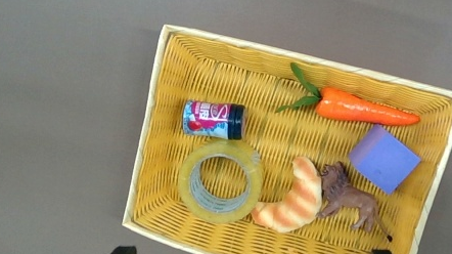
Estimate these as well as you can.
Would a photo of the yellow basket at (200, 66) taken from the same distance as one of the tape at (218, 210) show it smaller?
no
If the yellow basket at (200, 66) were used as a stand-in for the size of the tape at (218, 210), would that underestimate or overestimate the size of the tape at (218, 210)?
overestimate
